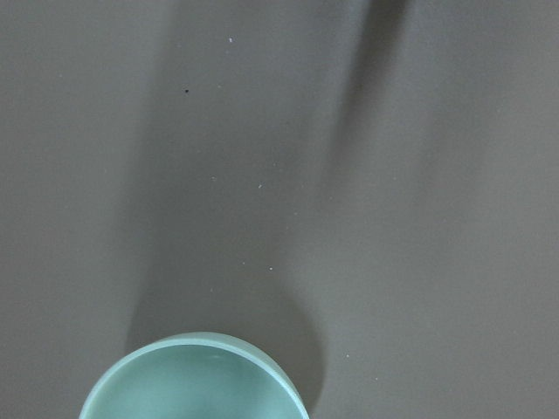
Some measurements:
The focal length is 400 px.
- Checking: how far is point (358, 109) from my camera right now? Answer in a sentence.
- I'd say 10.2in.
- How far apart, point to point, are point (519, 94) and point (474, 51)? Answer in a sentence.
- It's about 1.5in.
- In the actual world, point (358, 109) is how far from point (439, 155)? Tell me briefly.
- Around 2.3in.
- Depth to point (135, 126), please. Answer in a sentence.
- The camera is 10.5in from point (135, 126).
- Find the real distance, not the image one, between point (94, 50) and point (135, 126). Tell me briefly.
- ~2.2in
